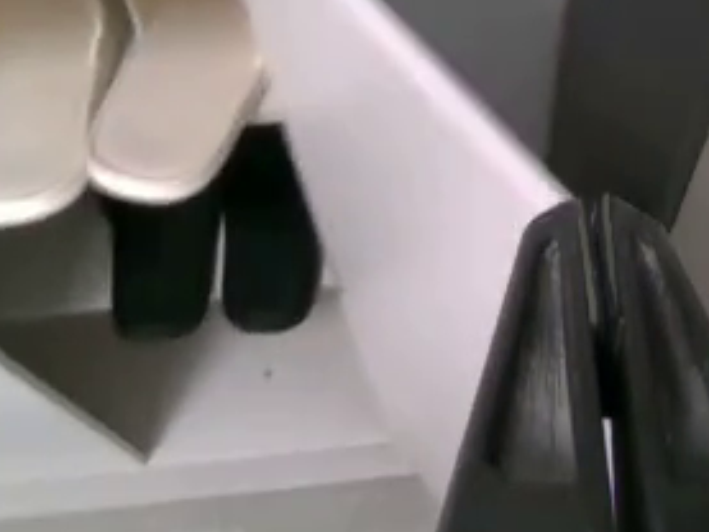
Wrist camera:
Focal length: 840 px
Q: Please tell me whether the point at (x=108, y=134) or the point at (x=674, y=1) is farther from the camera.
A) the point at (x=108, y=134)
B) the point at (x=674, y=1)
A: A
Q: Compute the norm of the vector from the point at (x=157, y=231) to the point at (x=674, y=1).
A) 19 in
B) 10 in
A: A
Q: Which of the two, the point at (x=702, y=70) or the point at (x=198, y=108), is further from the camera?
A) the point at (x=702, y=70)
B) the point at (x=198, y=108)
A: B
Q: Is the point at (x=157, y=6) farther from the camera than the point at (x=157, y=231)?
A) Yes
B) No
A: B
